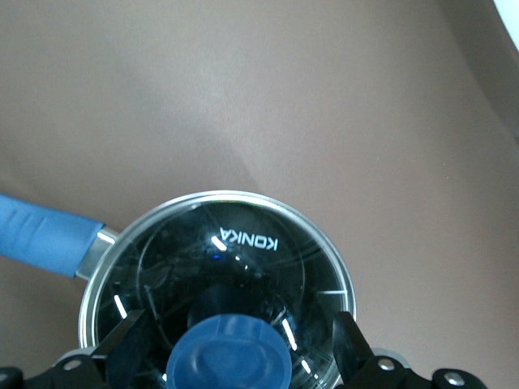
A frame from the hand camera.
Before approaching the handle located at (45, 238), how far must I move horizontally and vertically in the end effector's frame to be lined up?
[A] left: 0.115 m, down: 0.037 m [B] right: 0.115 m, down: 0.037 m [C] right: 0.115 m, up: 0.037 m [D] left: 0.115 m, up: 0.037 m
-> D
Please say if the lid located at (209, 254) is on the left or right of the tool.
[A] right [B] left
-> B
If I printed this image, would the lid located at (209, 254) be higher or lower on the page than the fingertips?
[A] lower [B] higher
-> B
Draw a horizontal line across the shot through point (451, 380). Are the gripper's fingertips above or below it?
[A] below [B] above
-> B
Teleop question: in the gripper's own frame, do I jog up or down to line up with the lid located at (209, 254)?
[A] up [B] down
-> A
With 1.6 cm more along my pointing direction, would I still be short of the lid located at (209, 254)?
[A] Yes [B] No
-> A
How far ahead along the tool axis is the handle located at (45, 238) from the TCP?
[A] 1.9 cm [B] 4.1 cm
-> A
